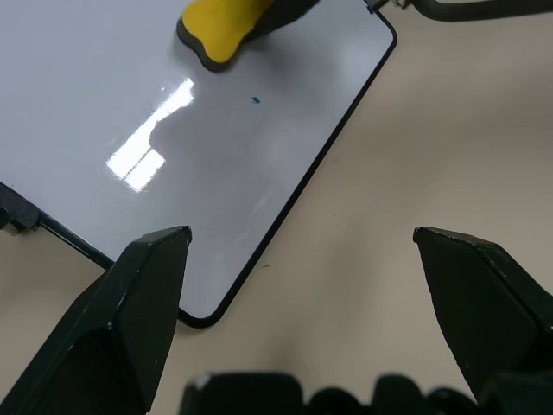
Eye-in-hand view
### Can you tell how far the bright yellow spongy eraser block located at x=220, y=35 is from the camera? I need it in centimeters. Round it.
About 18 centimeters.

### Can you tell me which is farther away, pixel x=173, y=73 or pixel x=343, y=58?
Pixel x=343, y=58.

### Tell me the distance from the viewpoint to pixel x=251, y=76. I need it in centimeters. Round it.
About 20 centimeters.

### How far is it from pixel x=251, y=76 over to the bright yellow spongy eraser block located at x=220, y=35? I need it in centimeters. Round it.
About 3 centimeters.

### Need depth of pixel x=112, y=309 from the camera. I need it in centimeters. Round it.
About 6 centimeters.

### I want the one farther from the camera, pixel x=251, y=237 or pixel x=135, y=286.
Pixel x=251, y=237.

### Report the depth value at pixel x=125, y=271. I need it in centimeters. Round it.
About 7 centimeters.

### need distance pixel x=125, y=271 to pixel x=251, y=237
I need it in centimeters. Round it.
About 11 centimeters.

